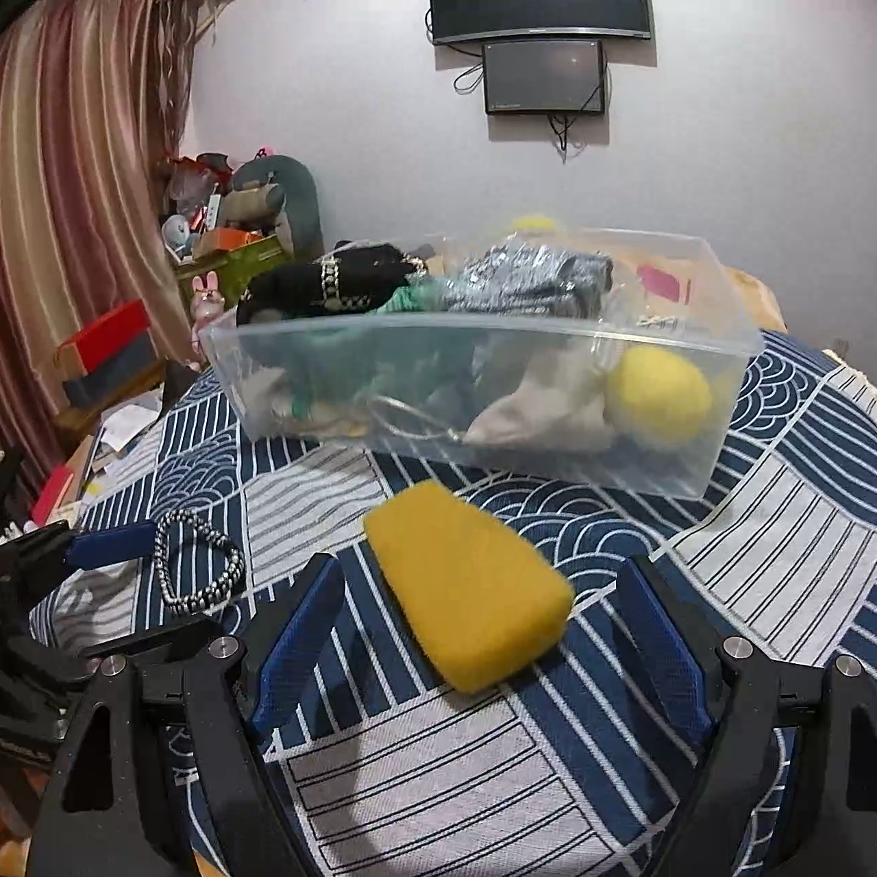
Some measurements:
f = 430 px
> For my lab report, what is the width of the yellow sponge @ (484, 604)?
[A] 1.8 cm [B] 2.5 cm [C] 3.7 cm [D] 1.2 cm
C
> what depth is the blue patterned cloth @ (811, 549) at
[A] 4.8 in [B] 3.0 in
A
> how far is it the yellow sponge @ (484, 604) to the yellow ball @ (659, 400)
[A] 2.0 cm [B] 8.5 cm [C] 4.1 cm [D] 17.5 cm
B
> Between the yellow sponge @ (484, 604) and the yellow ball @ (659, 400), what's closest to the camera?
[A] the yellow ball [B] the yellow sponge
B
